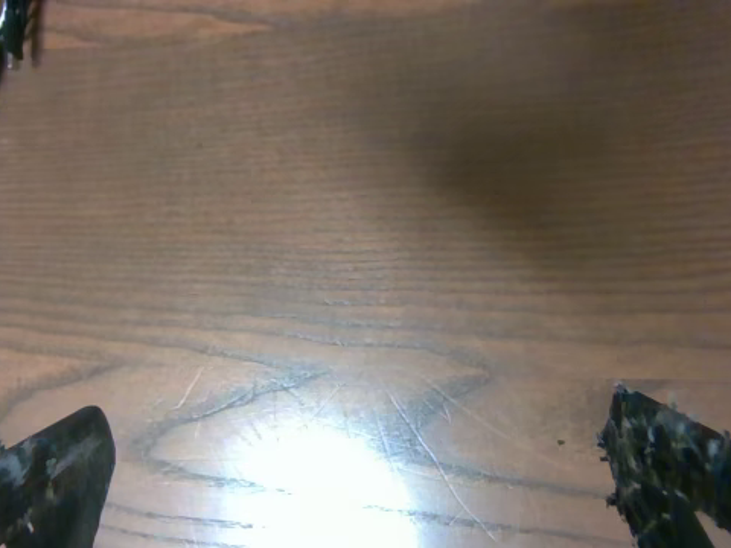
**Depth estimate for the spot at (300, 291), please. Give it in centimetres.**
Estimated at 24.8 centimetres.

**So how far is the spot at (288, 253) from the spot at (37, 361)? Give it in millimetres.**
Just about 155 millimetres.

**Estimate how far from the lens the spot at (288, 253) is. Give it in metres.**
About 0.250 metres from the camera.

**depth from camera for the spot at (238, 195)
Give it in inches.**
Estimated at 10.0 inches.

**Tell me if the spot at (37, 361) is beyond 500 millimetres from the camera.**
No

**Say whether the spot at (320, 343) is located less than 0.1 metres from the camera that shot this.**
No

